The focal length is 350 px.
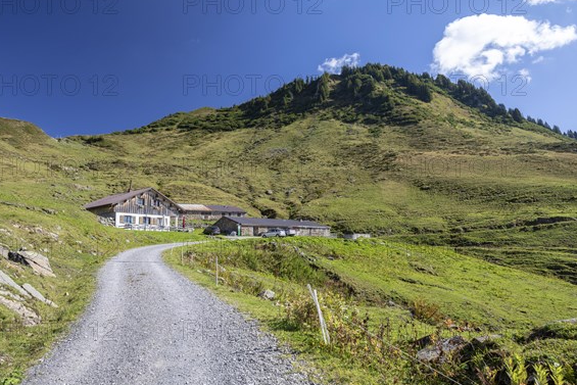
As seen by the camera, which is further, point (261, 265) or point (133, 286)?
point (261, 265)

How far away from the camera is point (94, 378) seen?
829 centimetres

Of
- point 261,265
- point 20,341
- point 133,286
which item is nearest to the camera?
point 20,341

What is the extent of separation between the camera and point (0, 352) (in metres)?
9.59

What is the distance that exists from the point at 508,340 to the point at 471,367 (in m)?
2.32

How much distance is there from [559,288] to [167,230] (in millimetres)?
60290

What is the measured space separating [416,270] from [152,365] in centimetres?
3705

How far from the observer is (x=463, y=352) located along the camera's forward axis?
8.04m

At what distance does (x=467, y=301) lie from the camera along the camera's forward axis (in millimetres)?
28937

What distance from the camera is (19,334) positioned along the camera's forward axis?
11088 mm

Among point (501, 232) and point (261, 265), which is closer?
point (261, 265)

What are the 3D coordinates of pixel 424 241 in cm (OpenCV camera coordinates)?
(2746, 1000, 7170)

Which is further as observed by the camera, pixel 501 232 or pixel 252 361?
pixel 501 232

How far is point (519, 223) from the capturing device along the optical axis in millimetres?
72422

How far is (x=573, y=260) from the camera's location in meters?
50.1

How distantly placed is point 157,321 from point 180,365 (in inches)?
167

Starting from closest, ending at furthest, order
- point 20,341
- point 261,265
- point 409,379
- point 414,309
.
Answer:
point 409,379 → point 20,341 → point 414,309 → point 261,265

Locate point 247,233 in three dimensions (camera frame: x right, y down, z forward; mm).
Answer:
(-8694, 8726, 74423)

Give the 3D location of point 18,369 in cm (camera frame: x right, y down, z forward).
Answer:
(-683, 448, 877)

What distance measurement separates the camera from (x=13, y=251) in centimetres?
1832

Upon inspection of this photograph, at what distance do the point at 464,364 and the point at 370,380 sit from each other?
1.98m

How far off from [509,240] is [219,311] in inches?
2623

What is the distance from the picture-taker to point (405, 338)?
487 inches
